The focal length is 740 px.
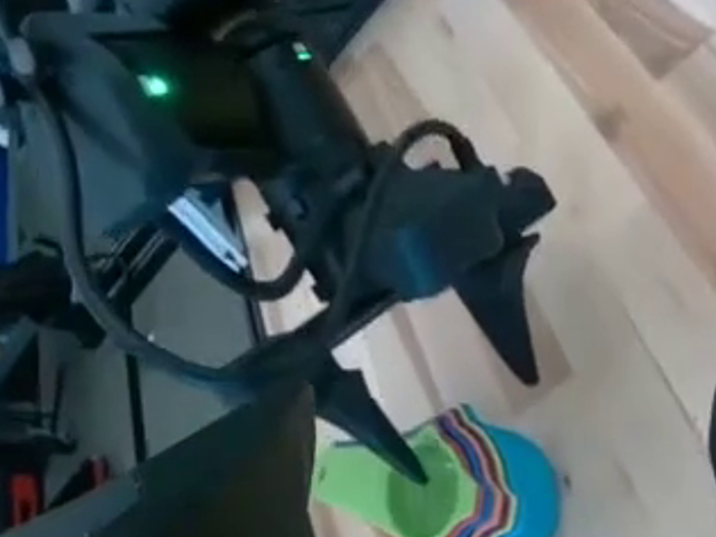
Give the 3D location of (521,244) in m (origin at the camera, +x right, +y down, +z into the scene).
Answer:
(0.081, -0.012, 0.356)

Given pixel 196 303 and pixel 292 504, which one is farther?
pixel 196 303

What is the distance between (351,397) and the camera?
12.78 inches

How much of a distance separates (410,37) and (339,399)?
1.236ft

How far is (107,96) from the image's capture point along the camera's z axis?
0.854ft

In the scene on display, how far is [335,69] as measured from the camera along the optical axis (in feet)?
2.225

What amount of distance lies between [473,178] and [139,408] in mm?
2456

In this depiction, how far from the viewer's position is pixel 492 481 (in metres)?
0.345

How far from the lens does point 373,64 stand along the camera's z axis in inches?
24.93

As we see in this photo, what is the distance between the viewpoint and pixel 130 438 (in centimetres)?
255.8

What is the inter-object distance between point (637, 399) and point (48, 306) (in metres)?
0.651

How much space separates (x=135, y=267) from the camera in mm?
833

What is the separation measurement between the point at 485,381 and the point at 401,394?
72mm

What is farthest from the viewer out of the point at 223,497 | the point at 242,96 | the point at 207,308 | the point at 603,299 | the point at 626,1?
the point at 207,308

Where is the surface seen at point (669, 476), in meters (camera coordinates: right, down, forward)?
(0.151, 0.101, 0.339)

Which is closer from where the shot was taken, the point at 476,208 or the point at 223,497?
the point at 223,497

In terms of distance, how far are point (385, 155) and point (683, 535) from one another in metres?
0.223

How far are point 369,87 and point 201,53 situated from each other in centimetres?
34.8

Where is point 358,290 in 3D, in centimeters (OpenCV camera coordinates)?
(0.1, 0.9, 31.5)

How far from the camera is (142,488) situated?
2.88 inches

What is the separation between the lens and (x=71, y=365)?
312.4 centimetres

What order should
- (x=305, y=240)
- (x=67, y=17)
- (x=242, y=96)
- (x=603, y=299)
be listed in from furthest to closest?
(x=603, y=299) > (x=305, y=240) > (x=242, y=96) > (x=67, y=17)
